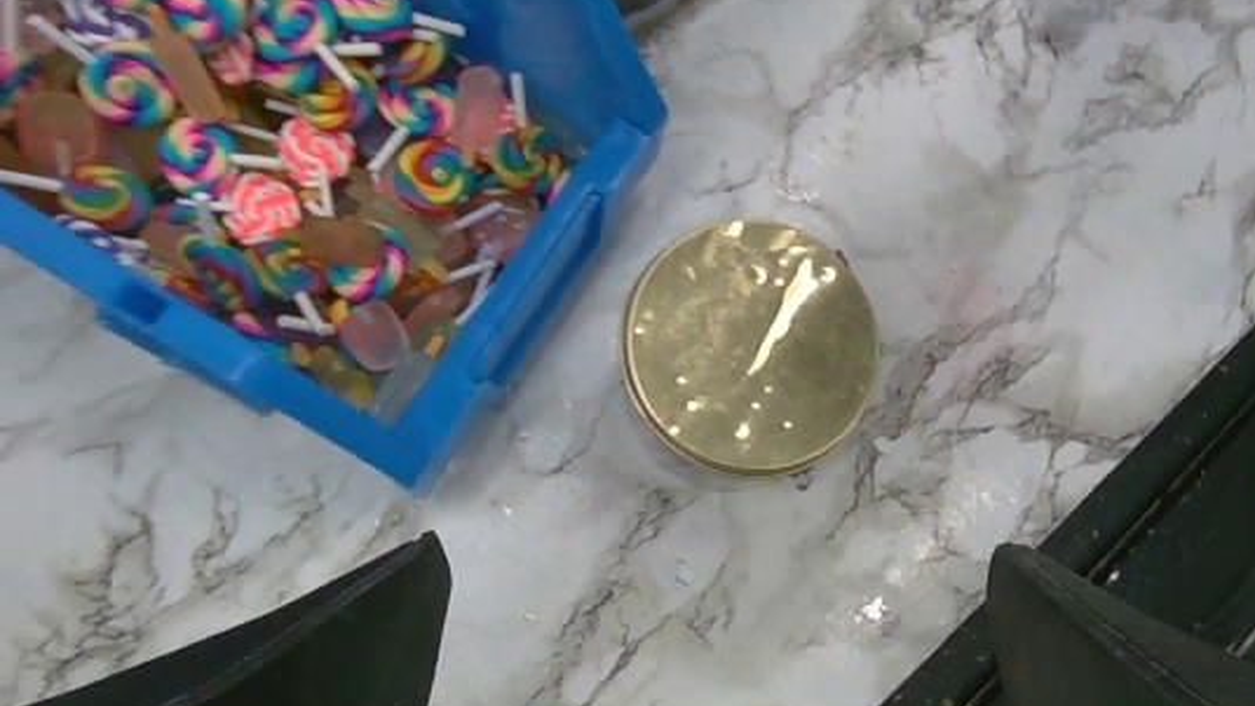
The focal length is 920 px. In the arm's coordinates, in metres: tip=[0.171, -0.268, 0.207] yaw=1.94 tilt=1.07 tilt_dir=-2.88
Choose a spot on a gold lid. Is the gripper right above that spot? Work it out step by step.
Gold lid: pixel (754, 343)
Where the gripper would land: (640, 597)
Error right in the image ~ 0.030 m
Error up in the image ~ 0.077 m
Image right, in the arm's axes = (cos(yaw), sin(yaw)) = (cos(1.94), sin(1.94)) = (-0.361, 0.933)
Image up, in the arm's axes = (-sin(yaw), cos(yaw)) = (-0.933, -0.361)
Move = error right * image right + error up * image up = 0.030 * (-0.361, 0.933) + 0.077 * (-0.933, -0.361) = (-0.083, 0.000) m
New position = tip + move = (0.171, -0.268) + (-0.083, 0.000) = (0.088, -0.268) m
Length of the move = sqrt((-0.083)**2 + 0.000**2) = 0.083 m
Lined up (within 0.02 m)? 0.083 >= 0.02, so no
